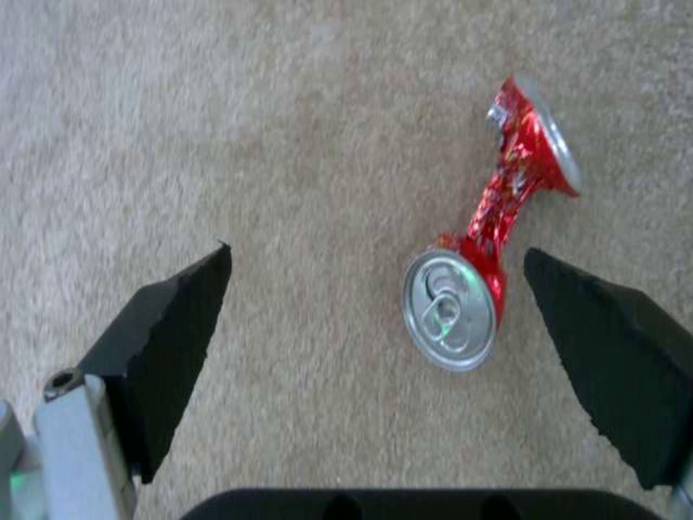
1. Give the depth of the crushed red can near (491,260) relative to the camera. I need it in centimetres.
17.9 cm
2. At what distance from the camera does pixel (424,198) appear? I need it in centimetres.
21.9 cm
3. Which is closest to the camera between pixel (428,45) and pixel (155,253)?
pixel (428,45)
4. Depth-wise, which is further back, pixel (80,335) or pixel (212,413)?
pixel (80,335)
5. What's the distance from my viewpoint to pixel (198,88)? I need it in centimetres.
27.4 cm
